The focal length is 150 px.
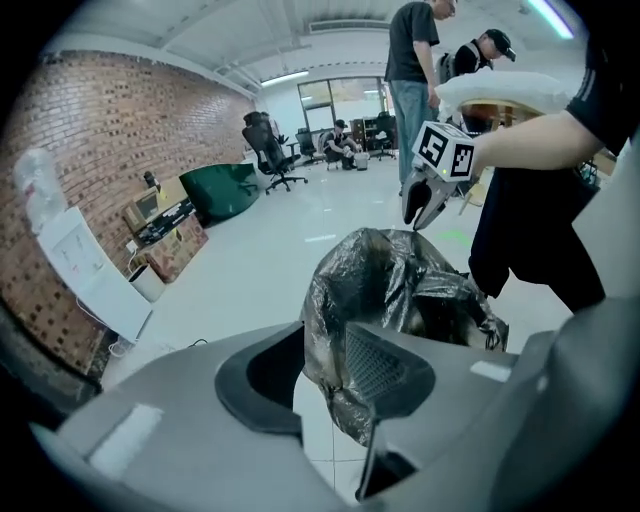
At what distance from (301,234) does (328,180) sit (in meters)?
1.398

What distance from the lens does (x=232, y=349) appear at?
65 millimetres

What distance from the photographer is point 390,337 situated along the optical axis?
0.079 meters

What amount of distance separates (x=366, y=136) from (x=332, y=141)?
1.446 metres

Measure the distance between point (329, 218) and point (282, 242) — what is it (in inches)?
16.07

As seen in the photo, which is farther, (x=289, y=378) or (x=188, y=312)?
(x=188, y=312)

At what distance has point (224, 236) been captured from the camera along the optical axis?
1.290m

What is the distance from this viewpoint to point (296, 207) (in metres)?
1.466

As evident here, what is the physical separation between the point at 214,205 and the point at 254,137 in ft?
3.253

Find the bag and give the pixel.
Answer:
(326, 330)

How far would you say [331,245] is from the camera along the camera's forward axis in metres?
0.883

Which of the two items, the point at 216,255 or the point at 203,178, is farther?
the point at 203,178

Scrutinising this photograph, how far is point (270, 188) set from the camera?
214.8 cm

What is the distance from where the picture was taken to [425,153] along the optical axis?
0.638 ft

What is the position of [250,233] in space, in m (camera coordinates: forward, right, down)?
(1.217, -0.609, -0.147)

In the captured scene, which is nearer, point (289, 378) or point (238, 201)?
point (289, 378)

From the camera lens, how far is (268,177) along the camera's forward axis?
2219 millimetres

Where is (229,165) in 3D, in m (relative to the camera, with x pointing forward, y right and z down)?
(1.417, -1.041, -0.965)
